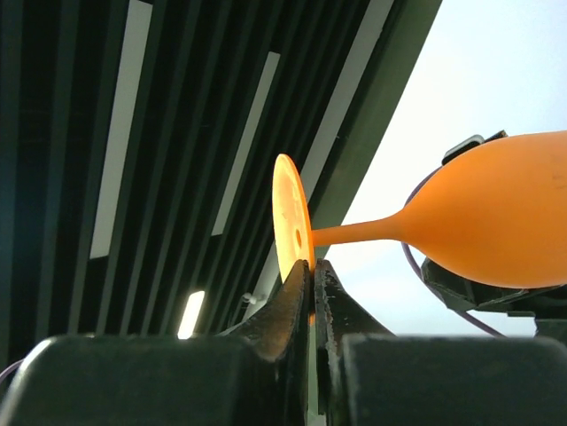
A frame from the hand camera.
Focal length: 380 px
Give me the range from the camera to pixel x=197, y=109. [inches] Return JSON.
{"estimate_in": 72.1}

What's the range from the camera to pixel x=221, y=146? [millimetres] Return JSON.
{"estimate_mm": 2174}

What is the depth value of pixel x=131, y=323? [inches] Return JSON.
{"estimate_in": 97.2}

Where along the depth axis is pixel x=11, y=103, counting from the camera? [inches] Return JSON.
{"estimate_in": 51.3}

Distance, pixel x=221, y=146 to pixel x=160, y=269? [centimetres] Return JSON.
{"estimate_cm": 81.1}

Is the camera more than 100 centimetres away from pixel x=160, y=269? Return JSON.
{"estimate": true}

